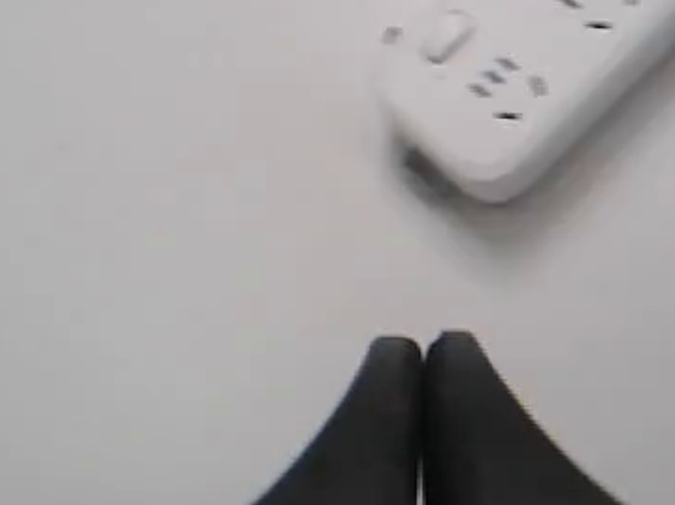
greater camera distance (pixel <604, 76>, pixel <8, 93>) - Pixel <8, 93>
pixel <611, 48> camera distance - 286 millimeters
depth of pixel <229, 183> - 364 millimeters
